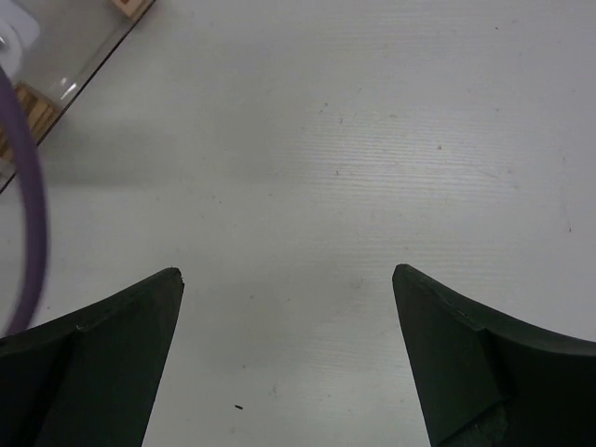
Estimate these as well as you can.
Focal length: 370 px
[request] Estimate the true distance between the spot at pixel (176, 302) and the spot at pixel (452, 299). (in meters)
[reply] About 0.100 m apart.
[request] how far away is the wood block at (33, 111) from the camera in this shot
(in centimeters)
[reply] Depth: 31.1 cm.
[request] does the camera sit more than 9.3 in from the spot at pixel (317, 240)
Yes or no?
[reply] yes
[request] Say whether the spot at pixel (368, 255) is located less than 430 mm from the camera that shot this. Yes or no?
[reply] yes
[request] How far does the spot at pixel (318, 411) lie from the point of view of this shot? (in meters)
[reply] Estimated at 0.319 m.
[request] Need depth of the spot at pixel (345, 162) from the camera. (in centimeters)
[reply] Close to 31.0 cm.
